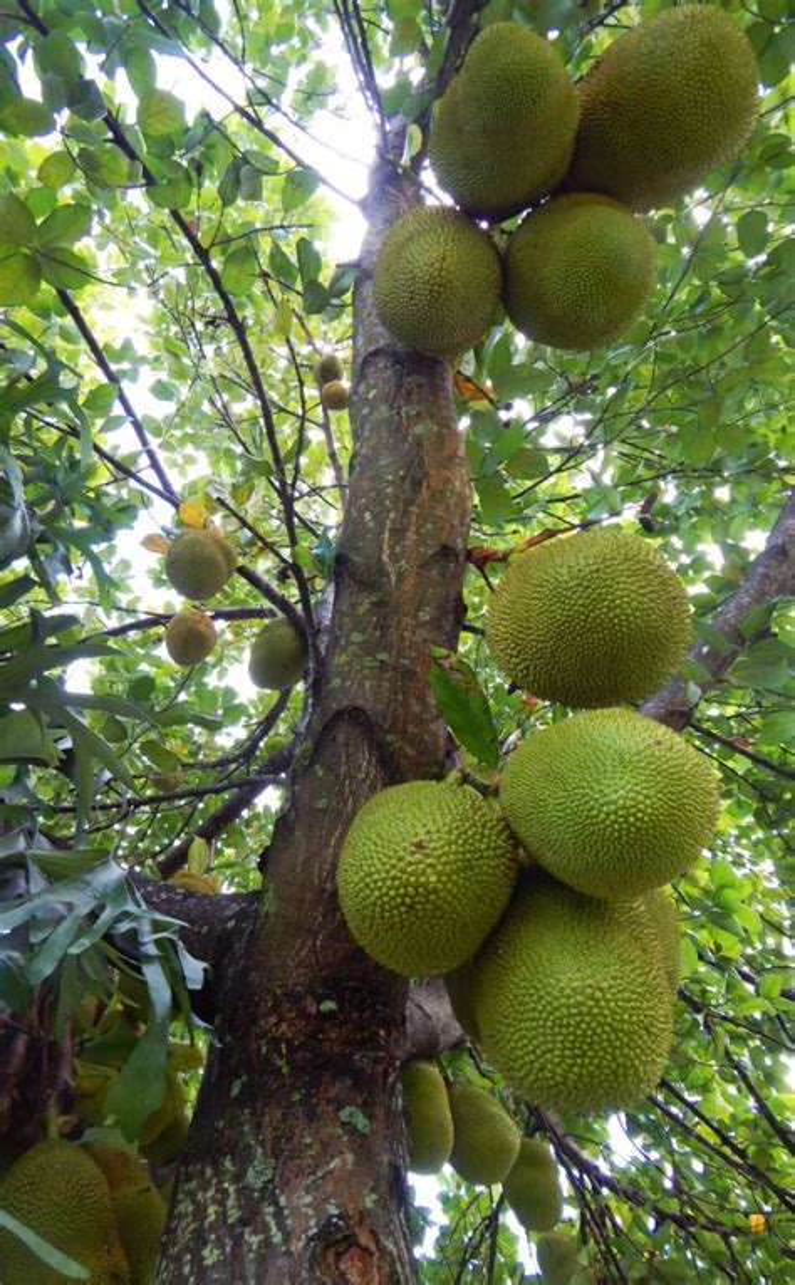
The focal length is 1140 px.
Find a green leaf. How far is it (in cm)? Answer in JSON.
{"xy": [465, 707], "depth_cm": 138.4}
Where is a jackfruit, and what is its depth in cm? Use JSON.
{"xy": [574, 998], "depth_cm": 122.1}
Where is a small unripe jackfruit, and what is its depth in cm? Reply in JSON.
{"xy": [611, 802], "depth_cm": 125.4}
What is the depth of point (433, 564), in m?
1.583
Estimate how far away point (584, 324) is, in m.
1.726
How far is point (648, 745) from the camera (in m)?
1.300
